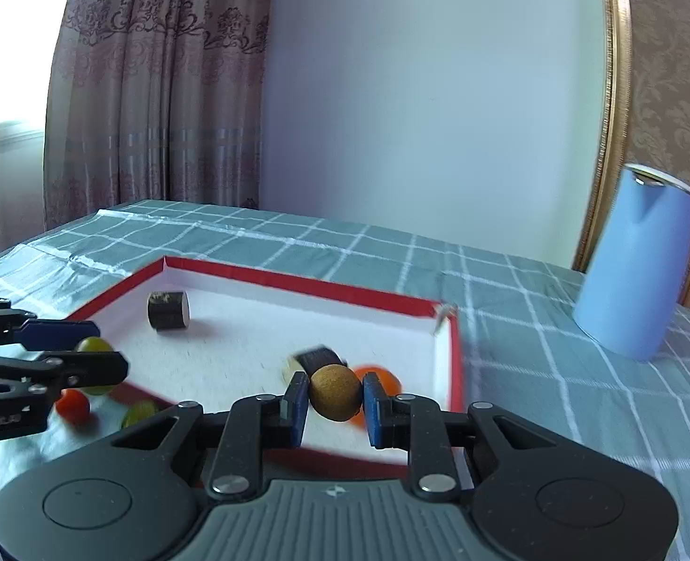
Taking point (x=420, y=526) as the closer one, how much farther is the brown round fruit seen at (x=335, y=391)?
~8.4 cm
Does the camera see point (x=282, y=180) from a shorter distance than point (x=182, y=151)?
No
Distance of the brown round fruit seen at (x=335, y=391) relative to point (x=437, y=298)?
~31.3 cm
For this image, determine the depth of point (x=58, y=244).
~46.7 cm
Roughly how far is point (x=58, y=244) from point (x=182, y=151) in the actual scene?
~66.7 cm
